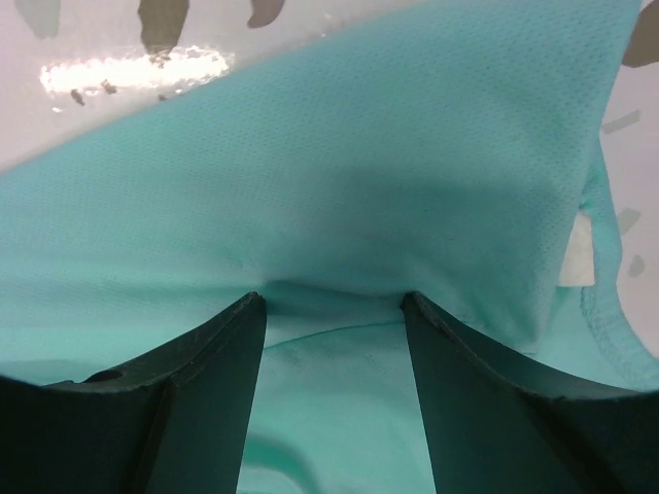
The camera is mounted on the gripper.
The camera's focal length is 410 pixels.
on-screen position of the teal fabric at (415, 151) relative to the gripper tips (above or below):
Above.
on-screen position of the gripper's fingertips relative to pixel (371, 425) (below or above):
Above.
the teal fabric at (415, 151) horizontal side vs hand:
Right.
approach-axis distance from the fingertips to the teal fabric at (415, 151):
1.0 in.
